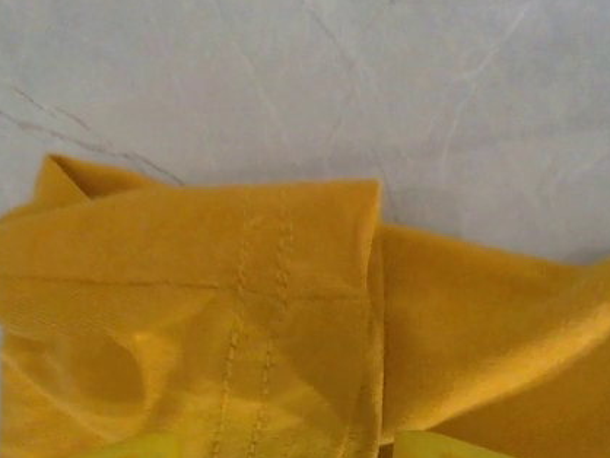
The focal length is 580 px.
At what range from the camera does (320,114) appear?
112 millimetres

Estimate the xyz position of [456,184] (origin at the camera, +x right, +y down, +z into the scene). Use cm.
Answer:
(2.8, -0.8, 10.9)

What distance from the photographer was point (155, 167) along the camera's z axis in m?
0.116

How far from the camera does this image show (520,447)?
95 millimetres

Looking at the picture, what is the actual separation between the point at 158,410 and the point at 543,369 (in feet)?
0.213

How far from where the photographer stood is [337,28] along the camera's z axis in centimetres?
11.2

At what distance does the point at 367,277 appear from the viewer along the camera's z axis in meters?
0.095

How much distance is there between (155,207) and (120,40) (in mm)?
43

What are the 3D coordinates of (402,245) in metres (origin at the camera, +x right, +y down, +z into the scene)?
(0.018, 0.003, 0.105)

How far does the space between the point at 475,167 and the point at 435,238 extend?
16 mm

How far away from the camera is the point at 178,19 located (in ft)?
0.382

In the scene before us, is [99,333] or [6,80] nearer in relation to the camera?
[99,333]

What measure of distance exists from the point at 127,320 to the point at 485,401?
0.062 m

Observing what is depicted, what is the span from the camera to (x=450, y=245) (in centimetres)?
10.4

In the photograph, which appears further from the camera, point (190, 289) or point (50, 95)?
point (50, 95)

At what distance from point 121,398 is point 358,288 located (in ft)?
0.150

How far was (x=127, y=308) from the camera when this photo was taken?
9.4 centimetres

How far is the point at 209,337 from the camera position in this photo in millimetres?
95

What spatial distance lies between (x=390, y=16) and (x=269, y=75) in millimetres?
26

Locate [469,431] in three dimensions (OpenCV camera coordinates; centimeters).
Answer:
(2.8, 3.4, 9.7)

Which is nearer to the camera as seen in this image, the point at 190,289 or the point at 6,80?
the point at 190,289
